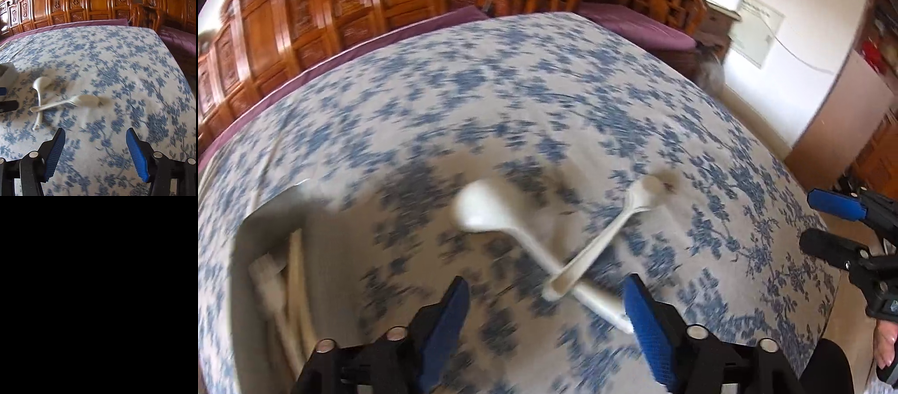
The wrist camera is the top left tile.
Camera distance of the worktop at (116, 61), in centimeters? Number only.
36.0
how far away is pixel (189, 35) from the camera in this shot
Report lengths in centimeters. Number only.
84.0
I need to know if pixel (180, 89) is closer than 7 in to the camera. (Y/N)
N
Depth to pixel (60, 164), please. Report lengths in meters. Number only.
0.180
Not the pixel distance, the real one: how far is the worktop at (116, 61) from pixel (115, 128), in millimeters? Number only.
219
